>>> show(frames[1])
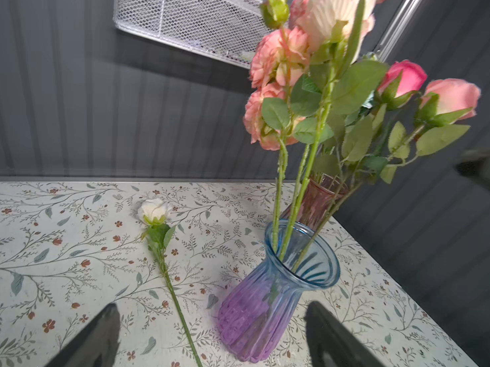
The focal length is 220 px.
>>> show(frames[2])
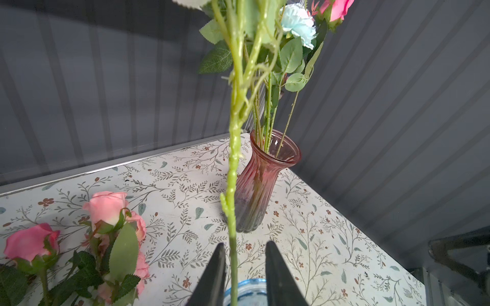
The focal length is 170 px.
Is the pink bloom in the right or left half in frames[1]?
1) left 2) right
2) right
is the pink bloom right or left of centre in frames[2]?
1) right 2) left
2) left
